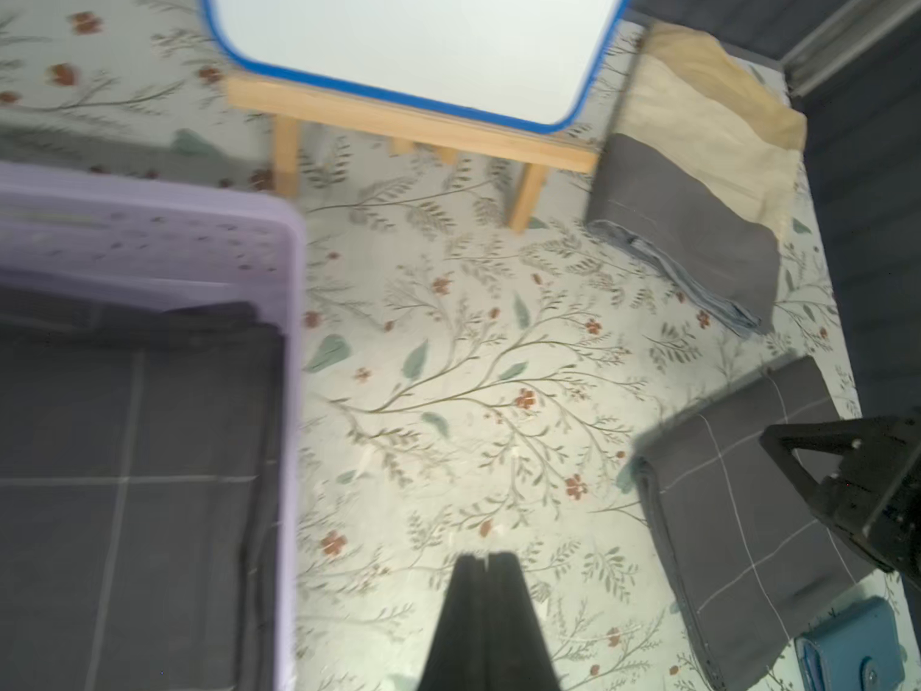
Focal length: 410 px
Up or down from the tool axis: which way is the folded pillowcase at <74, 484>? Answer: Down
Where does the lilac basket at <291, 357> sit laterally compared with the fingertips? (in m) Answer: Left 0.092 m
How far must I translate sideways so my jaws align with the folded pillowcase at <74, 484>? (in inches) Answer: Left 8.2 in
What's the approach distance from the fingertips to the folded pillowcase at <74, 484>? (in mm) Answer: 93 mm
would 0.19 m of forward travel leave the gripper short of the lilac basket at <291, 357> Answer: No
